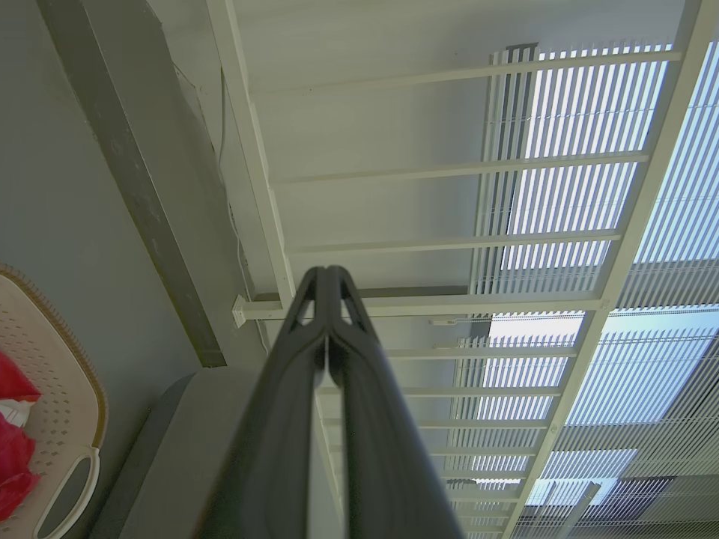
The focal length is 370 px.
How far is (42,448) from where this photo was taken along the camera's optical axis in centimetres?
38.6

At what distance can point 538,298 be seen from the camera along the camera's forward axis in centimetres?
99.6

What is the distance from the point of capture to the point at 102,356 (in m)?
0.568

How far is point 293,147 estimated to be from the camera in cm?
91.7

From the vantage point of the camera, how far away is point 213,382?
68.0cm

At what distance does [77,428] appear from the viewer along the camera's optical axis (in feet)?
1.319

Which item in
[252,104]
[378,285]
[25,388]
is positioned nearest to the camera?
[25,388]

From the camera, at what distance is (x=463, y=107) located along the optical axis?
85.0 centimetres

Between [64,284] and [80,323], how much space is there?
70 millimetres

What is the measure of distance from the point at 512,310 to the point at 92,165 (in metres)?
0.985

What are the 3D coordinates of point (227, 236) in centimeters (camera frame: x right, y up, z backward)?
(-36.1, 9.1, -96.4)

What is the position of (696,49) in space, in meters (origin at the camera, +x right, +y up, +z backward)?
(0.590, 0.385, -0.660)

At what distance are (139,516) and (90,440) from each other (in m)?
0.178

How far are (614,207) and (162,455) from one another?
3.486 feet

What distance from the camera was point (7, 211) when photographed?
408mm

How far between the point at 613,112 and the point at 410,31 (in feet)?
1.495

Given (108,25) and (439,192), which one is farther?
(439,192)

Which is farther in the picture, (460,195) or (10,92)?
(460,195)

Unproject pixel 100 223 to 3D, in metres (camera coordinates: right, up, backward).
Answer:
(-0.448, 0.080, -0.579)

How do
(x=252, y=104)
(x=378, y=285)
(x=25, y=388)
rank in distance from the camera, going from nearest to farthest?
(x=25, y=388) < (x=252, y=104) < (x=378, y=285)

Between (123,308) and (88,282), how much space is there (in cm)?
10.0

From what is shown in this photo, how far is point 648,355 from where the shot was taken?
4.119ft

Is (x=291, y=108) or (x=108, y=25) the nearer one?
(x=108, y=25)
